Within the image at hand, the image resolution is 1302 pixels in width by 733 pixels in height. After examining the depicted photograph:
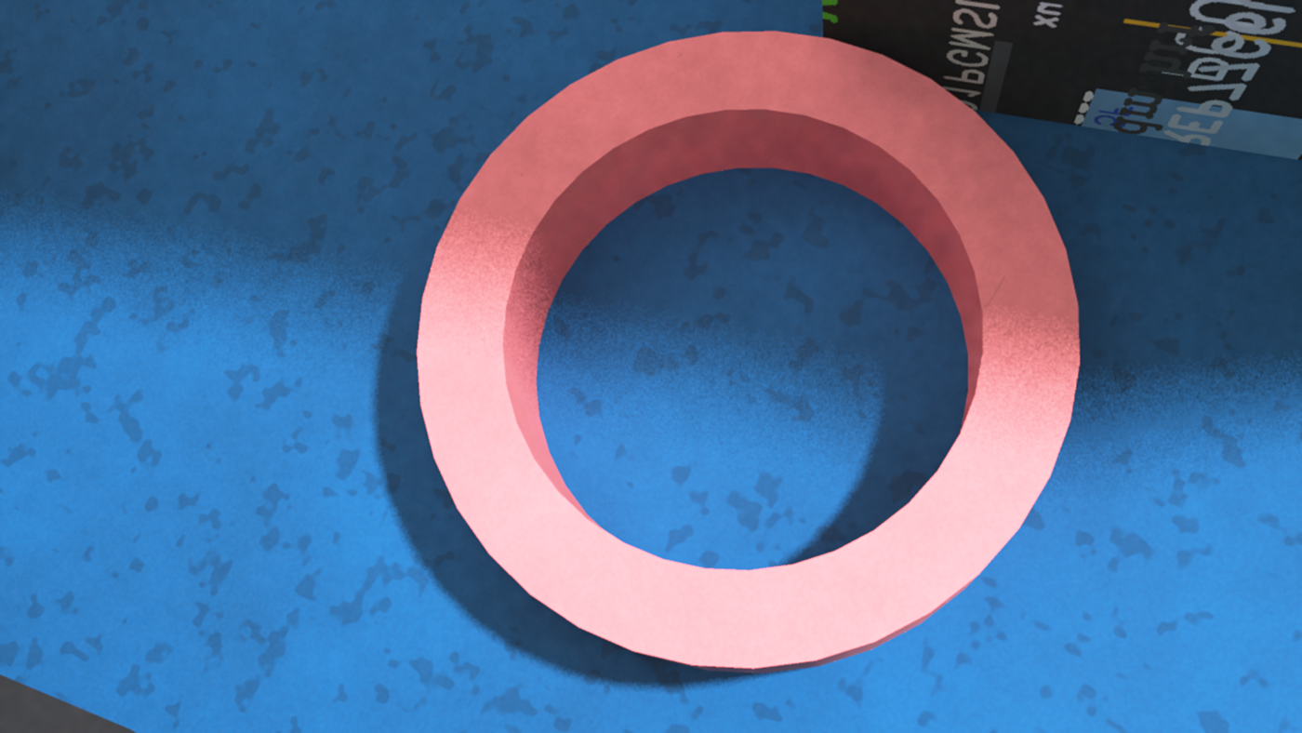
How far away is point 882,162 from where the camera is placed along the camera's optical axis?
0.706 feet

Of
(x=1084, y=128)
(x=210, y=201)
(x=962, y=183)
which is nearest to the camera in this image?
(x=962, y=183)

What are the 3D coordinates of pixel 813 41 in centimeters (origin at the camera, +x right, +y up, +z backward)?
(2.7, 5.4, -21.7)

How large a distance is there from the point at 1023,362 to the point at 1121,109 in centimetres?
5.4

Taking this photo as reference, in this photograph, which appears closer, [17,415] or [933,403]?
[933,403]

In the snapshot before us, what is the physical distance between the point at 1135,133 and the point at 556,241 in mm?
103

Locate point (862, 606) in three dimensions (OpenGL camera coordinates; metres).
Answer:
(0.031, -0.035, -0.192)

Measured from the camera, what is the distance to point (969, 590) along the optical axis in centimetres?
21.4

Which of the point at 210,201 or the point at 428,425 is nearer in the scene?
the point at 428,425

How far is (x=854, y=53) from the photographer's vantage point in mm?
215

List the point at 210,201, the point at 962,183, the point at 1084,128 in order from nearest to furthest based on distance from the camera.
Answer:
1. the point at 962,183
2. the point at 1084,128
3. the point at 210,201

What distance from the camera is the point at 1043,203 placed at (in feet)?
0.67

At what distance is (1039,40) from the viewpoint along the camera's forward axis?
0.679 ft

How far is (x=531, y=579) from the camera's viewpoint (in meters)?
0.20

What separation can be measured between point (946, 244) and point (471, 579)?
9.9 cm

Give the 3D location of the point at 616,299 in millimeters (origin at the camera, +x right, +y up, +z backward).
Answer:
(-6, 12, -236)

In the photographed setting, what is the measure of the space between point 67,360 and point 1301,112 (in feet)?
0.73

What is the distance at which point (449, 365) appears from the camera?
21.1 centimetres

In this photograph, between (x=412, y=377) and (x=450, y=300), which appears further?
(x=412, y=377)

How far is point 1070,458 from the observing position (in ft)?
0.71

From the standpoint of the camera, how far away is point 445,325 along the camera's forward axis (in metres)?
0.21

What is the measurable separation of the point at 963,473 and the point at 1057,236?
40mm

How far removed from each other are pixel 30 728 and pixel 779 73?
0.478ft
